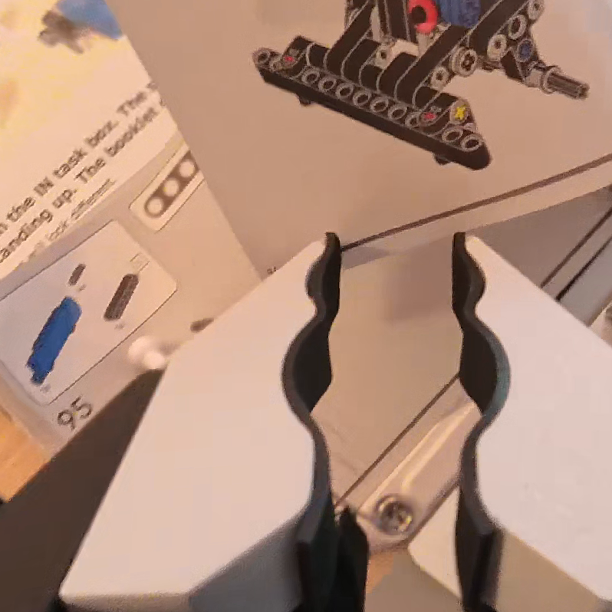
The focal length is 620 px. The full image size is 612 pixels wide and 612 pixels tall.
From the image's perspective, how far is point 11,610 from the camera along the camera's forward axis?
67 millimetres

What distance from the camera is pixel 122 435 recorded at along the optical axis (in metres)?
0.09

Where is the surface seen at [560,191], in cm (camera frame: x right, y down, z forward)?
(5.6, -2.5, 12.7)

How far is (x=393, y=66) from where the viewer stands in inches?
5.46

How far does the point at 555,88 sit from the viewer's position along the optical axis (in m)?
0.13

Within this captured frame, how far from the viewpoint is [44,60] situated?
22.5cm

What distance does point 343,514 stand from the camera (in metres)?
0.17

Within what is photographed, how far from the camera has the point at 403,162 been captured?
140 millimetres

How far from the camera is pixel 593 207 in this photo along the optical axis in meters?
0.18

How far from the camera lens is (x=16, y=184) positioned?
0.718 ft

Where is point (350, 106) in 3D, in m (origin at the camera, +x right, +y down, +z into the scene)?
(0.012, -0.046, 0.144)

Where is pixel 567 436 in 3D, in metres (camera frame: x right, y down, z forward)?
(0.035, 0.017, 0.077)
